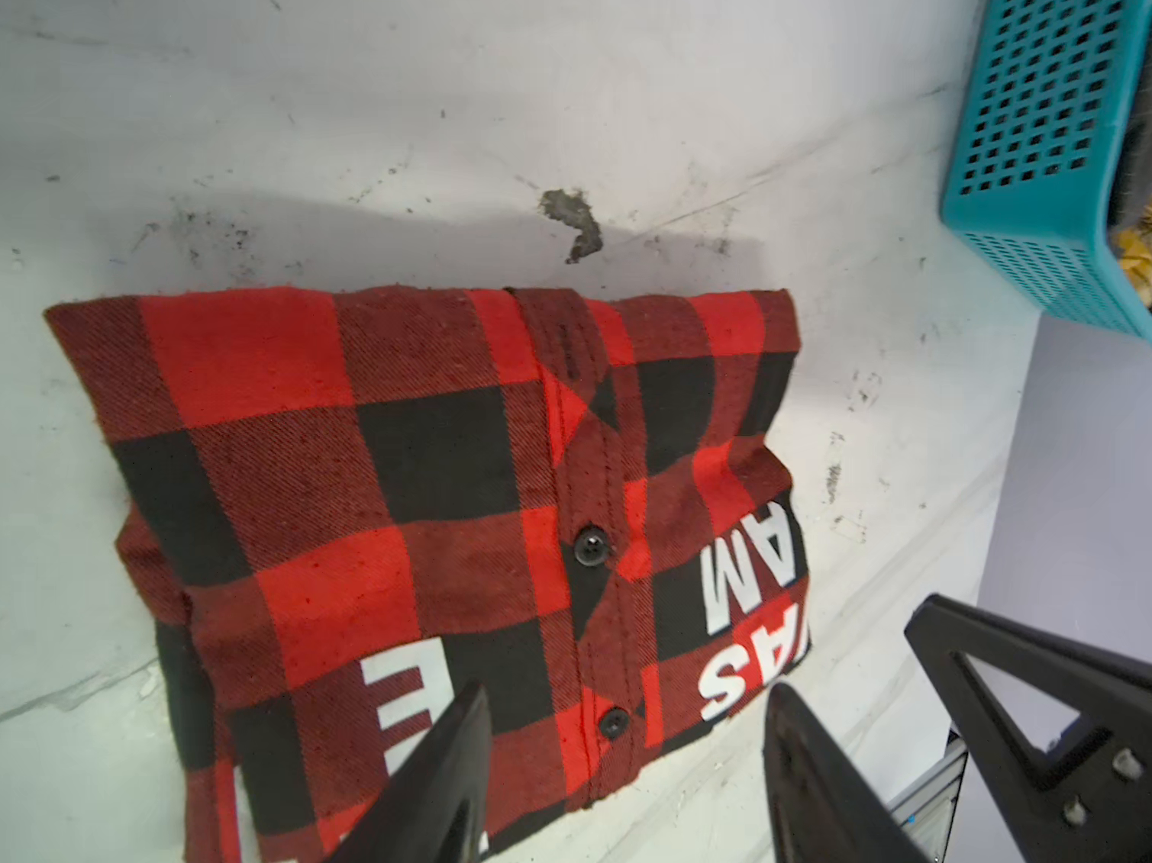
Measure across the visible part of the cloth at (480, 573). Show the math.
Actual span ≈ 24.3 cm
Edges: (140, 594), (803, 554)
Apparent span = √((803 - 140)² + (594 - 554)²) = 664 px
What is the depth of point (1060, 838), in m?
0.16
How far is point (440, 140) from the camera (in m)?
0.18
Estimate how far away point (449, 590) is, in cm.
16.8
